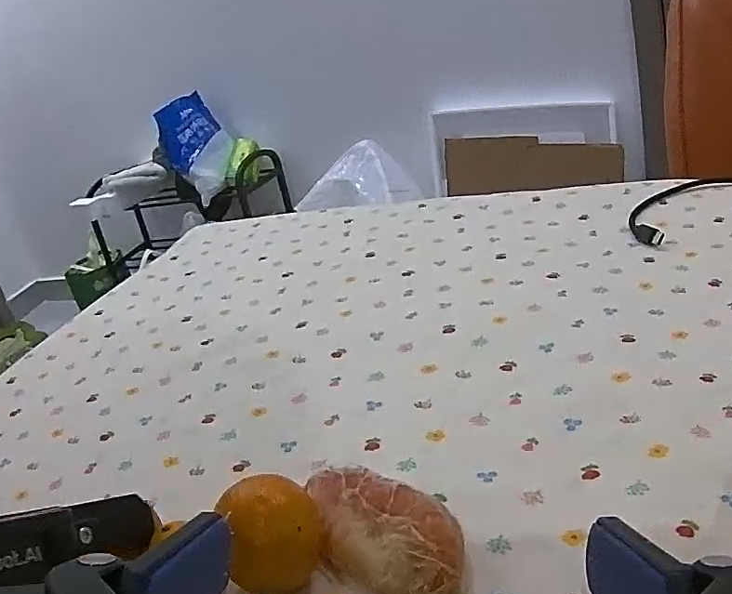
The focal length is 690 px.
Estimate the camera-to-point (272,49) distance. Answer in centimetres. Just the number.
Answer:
184.1
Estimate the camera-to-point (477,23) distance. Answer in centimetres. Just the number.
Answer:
160.4
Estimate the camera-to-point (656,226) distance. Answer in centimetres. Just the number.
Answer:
41.1
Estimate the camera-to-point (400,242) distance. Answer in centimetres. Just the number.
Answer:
47.2
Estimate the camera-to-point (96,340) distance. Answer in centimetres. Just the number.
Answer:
44.3
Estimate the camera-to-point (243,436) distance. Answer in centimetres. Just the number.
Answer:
30.6
